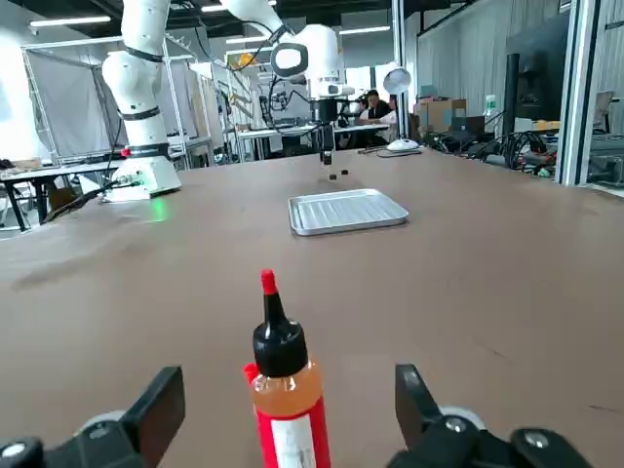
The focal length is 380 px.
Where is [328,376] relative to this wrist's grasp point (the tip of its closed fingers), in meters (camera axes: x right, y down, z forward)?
(0.020, 0.052, 0.130)

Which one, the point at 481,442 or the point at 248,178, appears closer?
the point at 481,442

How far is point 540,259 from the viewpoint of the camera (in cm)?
44.2

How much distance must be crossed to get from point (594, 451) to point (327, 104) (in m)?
0.826

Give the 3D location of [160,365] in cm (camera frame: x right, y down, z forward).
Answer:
(-13.0, 11.1, 32.0)

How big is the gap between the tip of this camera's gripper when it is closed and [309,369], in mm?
11

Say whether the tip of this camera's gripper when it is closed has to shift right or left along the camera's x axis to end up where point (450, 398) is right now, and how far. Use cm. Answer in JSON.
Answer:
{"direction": "right", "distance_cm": 10.1}

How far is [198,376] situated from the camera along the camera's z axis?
300 mm

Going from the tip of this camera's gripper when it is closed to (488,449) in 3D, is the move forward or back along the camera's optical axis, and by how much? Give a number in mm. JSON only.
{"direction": "back", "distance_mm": 63}

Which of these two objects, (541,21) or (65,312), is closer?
(65,312)

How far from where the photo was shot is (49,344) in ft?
1.215

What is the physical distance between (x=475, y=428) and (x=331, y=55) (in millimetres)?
925

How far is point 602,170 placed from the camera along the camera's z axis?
75.2 cm

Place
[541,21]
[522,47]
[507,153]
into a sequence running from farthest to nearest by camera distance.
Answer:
[522,47] > [541,21] > [507,153]

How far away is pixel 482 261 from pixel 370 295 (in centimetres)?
15.6

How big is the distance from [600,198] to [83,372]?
30.98 inches

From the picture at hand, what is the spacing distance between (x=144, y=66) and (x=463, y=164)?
960 mm

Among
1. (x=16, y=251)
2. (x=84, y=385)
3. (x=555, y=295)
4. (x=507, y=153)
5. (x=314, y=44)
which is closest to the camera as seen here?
(x=84, y=385)

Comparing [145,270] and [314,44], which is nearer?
[145,270]

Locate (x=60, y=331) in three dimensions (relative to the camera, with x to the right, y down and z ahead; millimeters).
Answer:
(-264, 101, 392)

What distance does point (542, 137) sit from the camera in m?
1.087

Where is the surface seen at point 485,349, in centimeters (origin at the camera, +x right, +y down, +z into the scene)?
(13.5, 9.0, 29.6)

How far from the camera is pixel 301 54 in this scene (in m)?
0.868

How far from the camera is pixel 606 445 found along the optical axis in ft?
0.681

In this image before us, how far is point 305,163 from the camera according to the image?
154.6 centimetres

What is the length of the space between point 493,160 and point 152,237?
0.947 metres

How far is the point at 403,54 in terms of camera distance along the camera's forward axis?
1.704 m
